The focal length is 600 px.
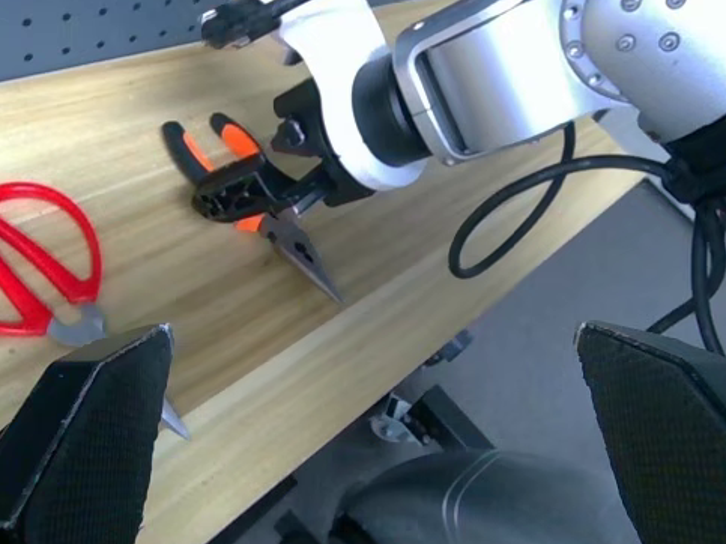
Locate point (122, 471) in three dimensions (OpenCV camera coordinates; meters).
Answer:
(-0.032, 0.026, 0.075)

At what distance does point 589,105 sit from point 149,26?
30.4 cm

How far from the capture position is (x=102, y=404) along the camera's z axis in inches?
2.82

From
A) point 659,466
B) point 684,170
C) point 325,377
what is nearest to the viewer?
point 659,466

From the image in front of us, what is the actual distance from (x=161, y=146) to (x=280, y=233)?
100 millimetres

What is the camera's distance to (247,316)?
1.097 feet

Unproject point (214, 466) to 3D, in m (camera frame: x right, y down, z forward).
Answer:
(-0.072, 0.095, 0.281)

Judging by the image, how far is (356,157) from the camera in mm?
261

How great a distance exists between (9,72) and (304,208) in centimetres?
20.6

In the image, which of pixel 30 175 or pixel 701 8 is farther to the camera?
pixel 30 175

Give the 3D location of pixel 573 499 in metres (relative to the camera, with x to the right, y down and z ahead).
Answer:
(0.131, 0.142, 0.372)

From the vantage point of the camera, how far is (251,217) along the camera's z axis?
330 millimetres

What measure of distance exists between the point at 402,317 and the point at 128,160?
197 millimetres

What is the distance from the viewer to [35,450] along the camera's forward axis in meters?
0.061

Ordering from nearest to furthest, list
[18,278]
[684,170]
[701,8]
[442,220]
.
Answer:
[701,8] → [684,170] → [18,278] → [442,220]

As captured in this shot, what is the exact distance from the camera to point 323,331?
35.1 cm

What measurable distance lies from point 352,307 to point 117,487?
11.72 inches

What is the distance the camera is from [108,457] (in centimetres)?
7.1

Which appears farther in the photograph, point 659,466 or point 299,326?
point 299,326

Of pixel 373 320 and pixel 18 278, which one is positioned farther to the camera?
pixel 373 320

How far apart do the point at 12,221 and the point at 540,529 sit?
35.5 cm

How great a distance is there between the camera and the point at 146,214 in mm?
342

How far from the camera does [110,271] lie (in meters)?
0.313
